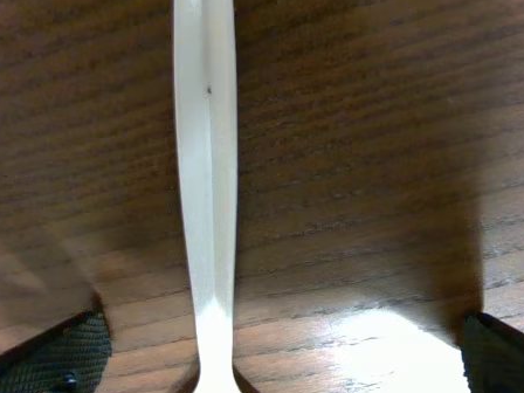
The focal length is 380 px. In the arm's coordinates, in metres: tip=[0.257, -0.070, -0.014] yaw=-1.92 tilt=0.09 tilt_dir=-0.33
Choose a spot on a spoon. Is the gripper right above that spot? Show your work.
Spoon: at (208, 126)
Where the gripper would land: (276, 331)
Offset right in the image ≈ -0.014 m
Offset up in the image ≈ 0.052 m
Image right, in the arm's axes = (cos(yaw), sin(yaw)) = (cos(-1.92), sin(-1.92)) = (-0.342, -0.940)
Image up, in the arm's axes = (-sin(yaw), cos(yaw)) = (0.940, -0.342)
Move = offset right · image right + offset up · image up = -0.014 · (-0.342, -0.940) + 0.052 · (0.940, -0.342) = (0.054, -0.005) m
New position = tip + move = (0.257, -0.070) + (0.054, -0.005) = (0.311, -0.075) m
Distance to move = √(0.054² + (-0.005)²) = 0.054 m
Lined up (within 0.02 m)? 0.054 ≥ 0.02, so no
